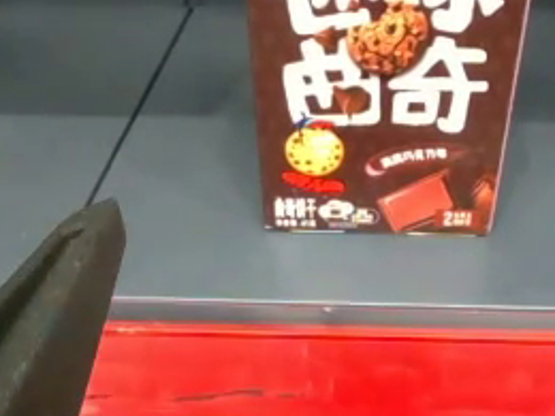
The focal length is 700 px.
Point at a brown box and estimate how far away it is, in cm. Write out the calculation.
Position in the image: (383, 56)
Opposite edges: (250, 49), (519, 49)
Span in pixels = 519 - 250 = 269 px
True span ≈ 9.6 cm
Depth = focal length × true span / span in pixels = 700 × 9.6 / 269 = 25.0 cm
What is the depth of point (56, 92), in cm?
38.2
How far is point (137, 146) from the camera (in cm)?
34.1
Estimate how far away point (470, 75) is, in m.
0.257
